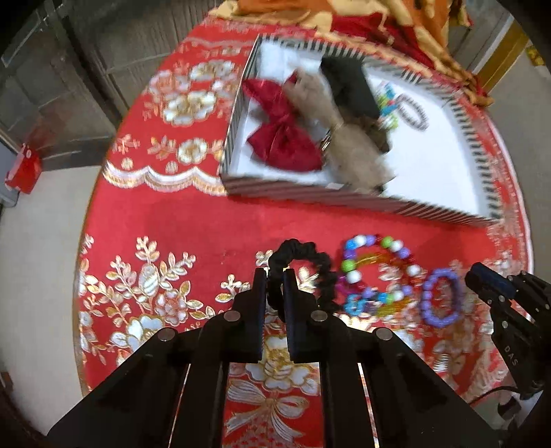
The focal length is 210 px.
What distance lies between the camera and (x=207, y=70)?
21.6cm

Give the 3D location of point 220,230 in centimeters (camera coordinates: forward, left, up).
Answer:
(16.2, 4.1, -0.4)

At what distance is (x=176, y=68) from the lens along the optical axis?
207mm

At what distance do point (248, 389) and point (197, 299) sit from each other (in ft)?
0.274

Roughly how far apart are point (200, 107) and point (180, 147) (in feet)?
0.188

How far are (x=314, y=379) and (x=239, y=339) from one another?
0.367 feet

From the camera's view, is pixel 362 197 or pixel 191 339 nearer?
pixel 191 339

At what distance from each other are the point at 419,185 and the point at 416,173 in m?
0.015

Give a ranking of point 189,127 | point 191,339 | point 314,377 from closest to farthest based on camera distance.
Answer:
point 191,339 → point 314,377 → point 189,127

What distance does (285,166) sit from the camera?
16.9cm

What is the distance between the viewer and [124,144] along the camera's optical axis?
0.167m

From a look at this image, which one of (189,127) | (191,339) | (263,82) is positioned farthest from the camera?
(189,127)

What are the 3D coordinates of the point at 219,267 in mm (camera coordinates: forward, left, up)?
(155, 40, -32)

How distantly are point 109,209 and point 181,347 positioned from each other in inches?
6.12

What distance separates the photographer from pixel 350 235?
16.8cm

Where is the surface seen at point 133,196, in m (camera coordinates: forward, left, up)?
(0.162, 0.126, 0.026)

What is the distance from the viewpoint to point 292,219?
0.168 metres

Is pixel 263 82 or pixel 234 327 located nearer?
pixel 234 327

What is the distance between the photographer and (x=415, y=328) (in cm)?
14.8

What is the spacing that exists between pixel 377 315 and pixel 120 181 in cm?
26.0

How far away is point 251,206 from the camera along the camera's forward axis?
16.9 cm

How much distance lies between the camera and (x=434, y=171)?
0.642 ft

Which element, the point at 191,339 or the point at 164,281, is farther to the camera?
the point at 164,281
